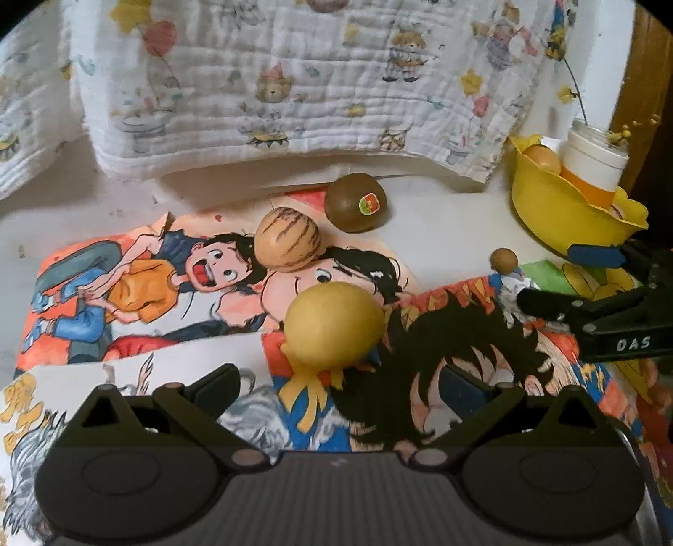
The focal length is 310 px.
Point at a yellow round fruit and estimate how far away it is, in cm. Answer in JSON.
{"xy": [335, 326], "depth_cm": 17.4}
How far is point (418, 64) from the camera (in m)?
0.223
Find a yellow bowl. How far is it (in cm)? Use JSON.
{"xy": [551, 210], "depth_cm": 28.1}
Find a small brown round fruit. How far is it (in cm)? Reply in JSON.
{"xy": [505, 261], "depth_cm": 27.4}
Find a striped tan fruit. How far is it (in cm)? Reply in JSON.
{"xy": [288, 240], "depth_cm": 23.2}
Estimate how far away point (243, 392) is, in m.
0.183
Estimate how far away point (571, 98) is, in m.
0.262
